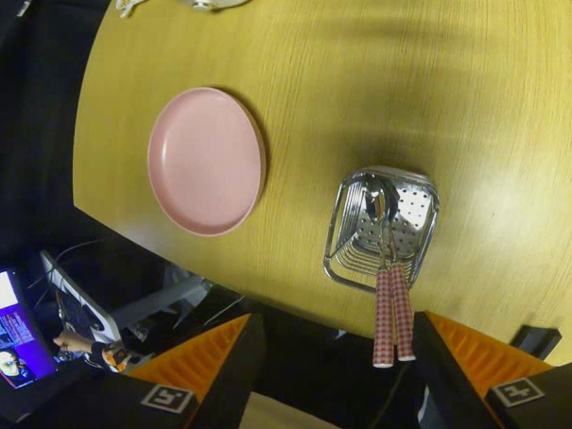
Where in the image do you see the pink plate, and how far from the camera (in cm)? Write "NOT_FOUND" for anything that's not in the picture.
(205,160), 40.5 centimeters
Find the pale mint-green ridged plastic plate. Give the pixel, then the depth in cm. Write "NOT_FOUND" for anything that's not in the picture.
NOT_FOUND
